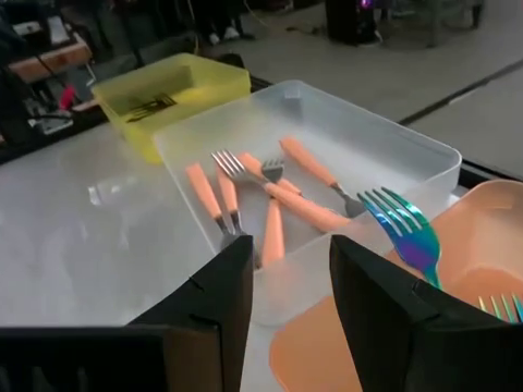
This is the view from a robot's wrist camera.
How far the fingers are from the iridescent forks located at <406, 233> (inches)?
approx 4.4 in

